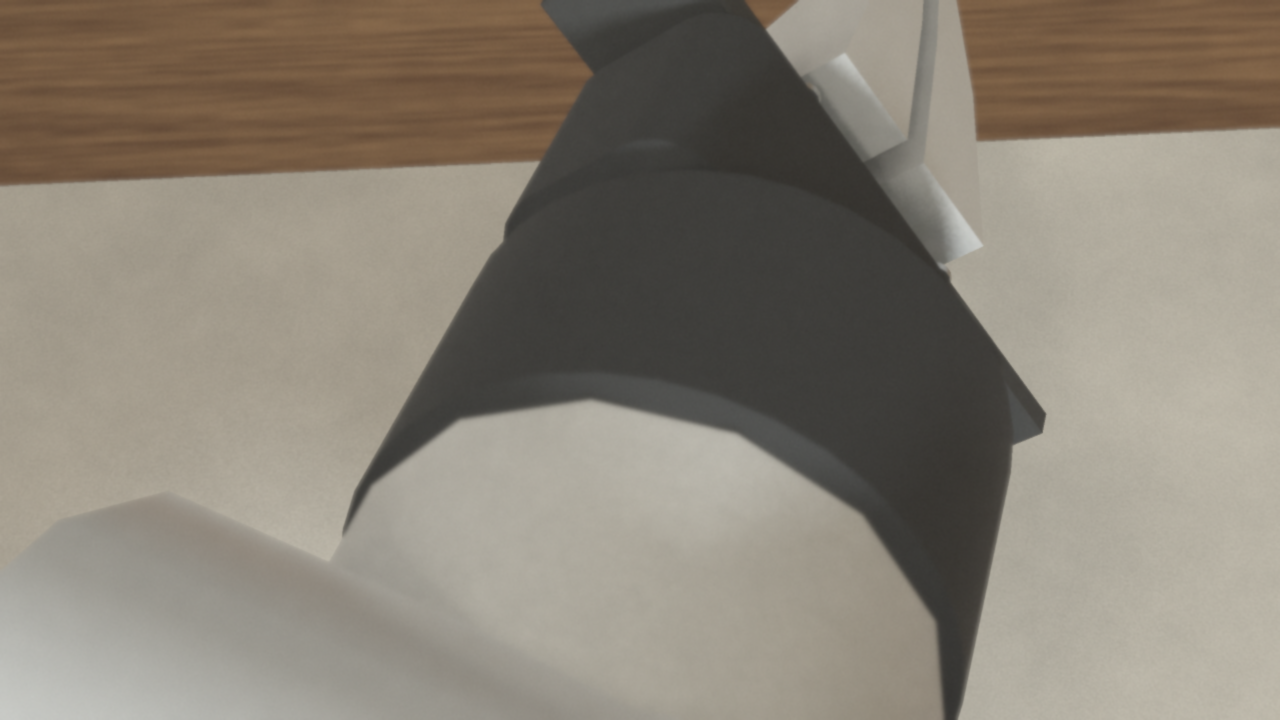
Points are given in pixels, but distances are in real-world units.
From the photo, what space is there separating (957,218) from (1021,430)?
0.116ft

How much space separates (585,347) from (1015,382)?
114mm

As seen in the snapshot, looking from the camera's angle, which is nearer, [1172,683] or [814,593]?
[814,593]

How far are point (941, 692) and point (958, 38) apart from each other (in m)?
0.155

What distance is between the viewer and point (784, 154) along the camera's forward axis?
0.970 feet

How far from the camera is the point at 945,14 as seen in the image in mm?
374

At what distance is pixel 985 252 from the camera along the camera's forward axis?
529mm

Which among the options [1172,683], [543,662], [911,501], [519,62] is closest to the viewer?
[543,662]

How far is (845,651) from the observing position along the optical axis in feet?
0.734

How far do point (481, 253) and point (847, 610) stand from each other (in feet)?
1.018

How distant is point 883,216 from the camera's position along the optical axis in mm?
312

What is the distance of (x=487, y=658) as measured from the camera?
0.661 ft

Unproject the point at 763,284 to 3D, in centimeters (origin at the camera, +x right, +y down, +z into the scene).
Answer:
(1.4, -0.9, 25.3)

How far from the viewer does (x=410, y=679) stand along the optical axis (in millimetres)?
189

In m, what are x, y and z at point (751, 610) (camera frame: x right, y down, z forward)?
(0.011, 0.024, 0.218)

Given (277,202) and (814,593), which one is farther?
(277,202)

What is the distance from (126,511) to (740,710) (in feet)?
0.195

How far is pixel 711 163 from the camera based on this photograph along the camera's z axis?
279mm

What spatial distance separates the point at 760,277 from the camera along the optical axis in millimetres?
253

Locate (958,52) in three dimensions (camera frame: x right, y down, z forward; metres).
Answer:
(0.052, -0.050, 0.368)

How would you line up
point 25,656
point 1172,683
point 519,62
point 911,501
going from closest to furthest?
point 25,656
point 911,501
point 1172,683
point 519,62
